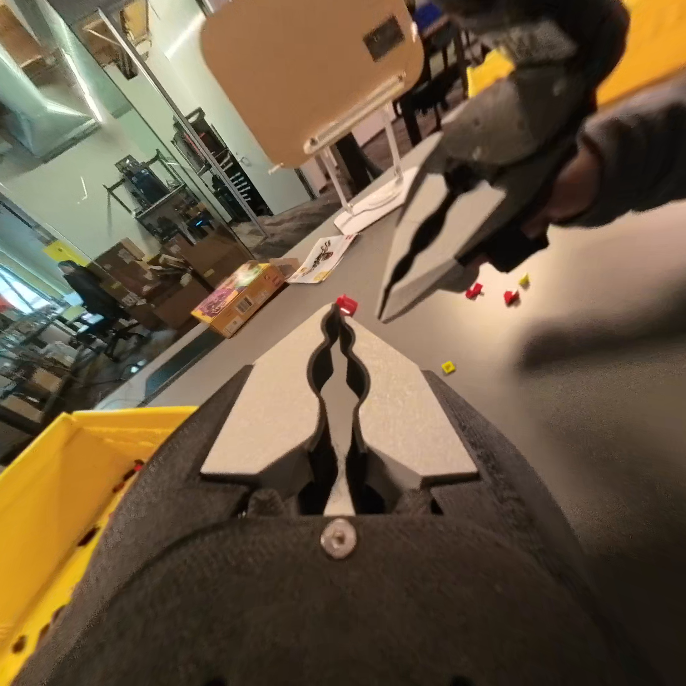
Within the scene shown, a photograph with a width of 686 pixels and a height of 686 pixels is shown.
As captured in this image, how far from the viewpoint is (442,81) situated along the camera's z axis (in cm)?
235.2

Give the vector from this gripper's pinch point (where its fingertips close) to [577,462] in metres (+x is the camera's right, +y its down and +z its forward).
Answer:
(0.134, 0.083, 0.012)

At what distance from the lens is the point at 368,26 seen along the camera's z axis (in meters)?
0.49

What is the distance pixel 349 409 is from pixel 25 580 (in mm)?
377

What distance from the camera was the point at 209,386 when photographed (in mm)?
435

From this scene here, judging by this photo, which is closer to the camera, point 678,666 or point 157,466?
point 157,466

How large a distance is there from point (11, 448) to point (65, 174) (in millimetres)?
4584

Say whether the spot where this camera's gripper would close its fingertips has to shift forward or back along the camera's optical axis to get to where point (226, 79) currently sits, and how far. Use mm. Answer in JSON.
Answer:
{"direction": "forward", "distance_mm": 312}

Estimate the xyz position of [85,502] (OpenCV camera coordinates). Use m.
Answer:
(-0.305, 0.189, 0.341)

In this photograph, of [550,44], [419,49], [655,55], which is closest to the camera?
[550,44]

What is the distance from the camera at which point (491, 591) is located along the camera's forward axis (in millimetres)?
44

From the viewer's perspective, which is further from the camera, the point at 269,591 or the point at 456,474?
the point at 456,474

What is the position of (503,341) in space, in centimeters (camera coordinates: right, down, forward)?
(13.5, -0.1, 24.2)

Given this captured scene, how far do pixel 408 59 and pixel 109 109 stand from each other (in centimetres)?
352.4

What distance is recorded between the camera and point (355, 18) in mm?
482

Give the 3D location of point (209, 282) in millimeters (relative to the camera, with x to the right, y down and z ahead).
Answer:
(-1263, -575, 2717)

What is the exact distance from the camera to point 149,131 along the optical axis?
2.58 metres

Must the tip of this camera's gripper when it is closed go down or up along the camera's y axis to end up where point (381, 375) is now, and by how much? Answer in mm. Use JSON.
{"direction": "down", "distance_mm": 26}

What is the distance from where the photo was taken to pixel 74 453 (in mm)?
341

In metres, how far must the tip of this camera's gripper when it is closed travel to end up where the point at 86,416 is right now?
0.33

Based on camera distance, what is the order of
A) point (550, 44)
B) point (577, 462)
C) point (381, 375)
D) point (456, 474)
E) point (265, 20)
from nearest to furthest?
point (456, 474)
point (381, 375)
point (550, 44)
point (577, 462)
point (265, 20)

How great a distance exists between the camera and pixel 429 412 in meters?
0.08

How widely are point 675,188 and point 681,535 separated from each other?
0.20 metres

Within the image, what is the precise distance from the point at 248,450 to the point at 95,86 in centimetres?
383.8

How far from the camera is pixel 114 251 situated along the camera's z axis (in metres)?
3.34

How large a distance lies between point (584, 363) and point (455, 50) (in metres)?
1.18

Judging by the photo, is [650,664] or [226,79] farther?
[226,79]
